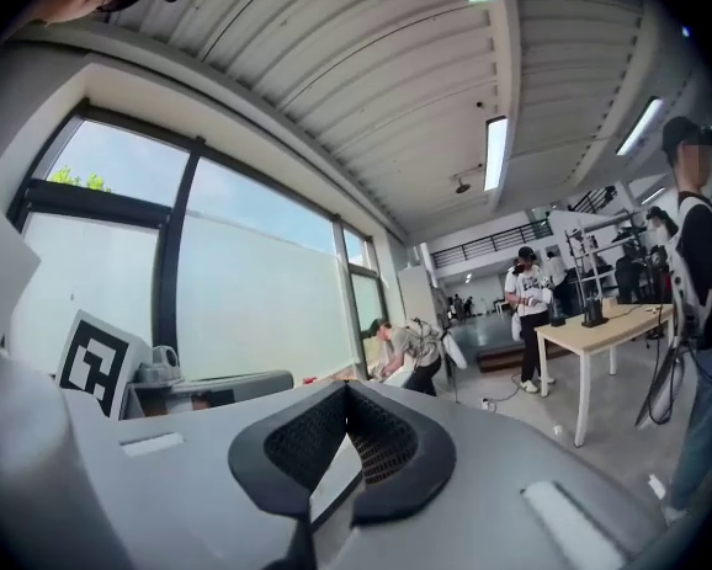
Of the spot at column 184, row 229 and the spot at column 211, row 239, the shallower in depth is the spot at column 184, row 229.
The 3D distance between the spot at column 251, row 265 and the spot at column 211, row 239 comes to 0.324m.
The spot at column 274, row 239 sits 1.419m from the camera.
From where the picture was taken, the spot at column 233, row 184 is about 1.166m away.
